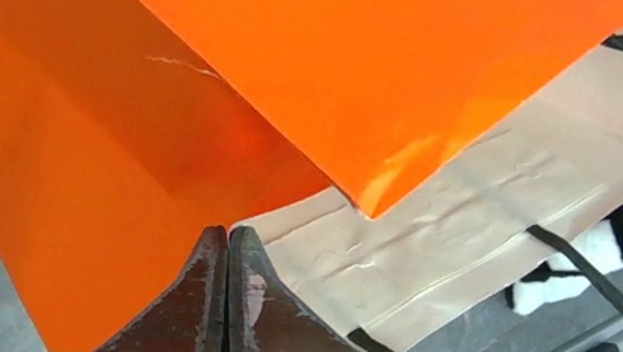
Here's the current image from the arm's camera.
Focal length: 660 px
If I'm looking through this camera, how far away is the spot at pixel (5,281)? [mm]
311 millimetres
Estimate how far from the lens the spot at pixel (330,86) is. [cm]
11.9 centimetres
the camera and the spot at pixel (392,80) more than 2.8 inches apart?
yes
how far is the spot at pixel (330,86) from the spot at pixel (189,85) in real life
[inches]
1.2 inches
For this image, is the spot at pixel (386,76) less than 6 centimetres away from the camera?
no
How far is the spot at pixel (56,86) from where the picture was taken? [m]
0.169 metres
